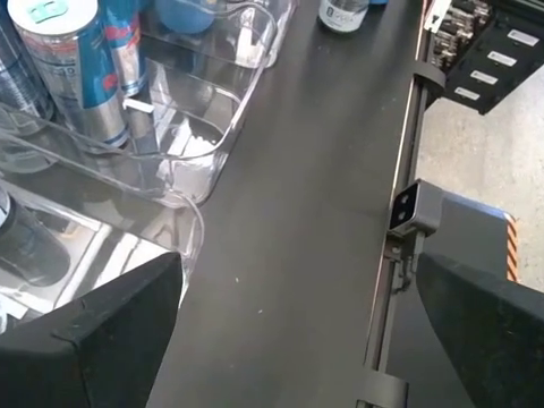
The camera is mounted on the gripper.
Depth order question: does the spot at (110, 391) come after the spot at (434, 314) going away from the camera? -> no
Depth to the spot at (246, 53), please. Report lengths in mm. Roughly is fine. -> That's 428 millimetres.
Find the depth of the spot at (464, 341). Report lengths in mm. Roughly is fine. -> Looks like 85 millimetres.
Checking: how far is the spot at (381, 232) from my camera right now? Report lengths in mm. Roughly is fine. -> 366 millimetres or so.
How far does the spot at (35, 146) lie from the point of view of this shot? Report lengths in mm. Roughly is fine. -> Approximately 330 millimetres.
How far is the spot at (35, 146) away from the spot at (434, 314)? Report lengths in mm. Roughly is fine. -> Around 358 millimetres.
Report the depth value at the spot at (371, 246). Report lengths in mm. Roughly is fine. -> Maybe 357 millimetres.
